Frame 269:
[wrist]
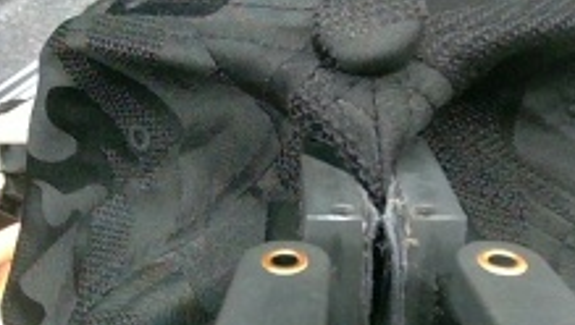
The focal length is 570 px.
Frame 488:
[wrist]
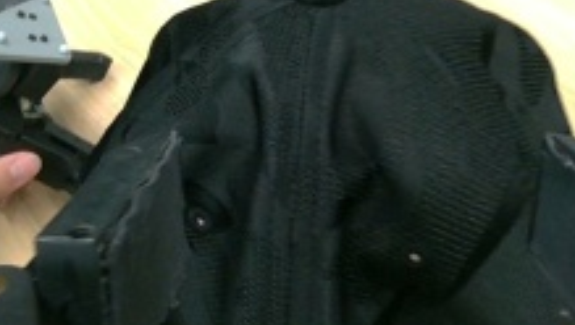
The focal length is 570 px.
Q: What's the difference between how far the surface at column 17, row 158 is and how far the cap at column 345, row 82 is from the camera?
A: 21.0 cm.
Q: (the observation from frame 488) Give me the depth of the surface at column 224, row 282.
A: 14.8 cm.
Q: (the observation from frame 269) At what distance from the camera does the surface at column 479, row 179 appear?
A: 11.9 cm.
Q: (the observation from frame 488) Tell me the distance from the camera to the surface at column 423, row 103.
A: 14.4 cm.
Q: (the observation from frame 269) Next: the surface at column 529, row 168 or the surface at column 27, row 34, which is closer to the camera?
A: The surface at column 529, row 168.
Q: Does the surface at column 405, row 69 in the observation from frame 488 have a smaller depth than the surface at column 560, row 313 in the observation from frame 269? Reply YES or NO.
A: NO.
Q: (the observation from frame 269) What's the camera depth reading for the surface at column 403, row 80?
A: 10.0 cm.
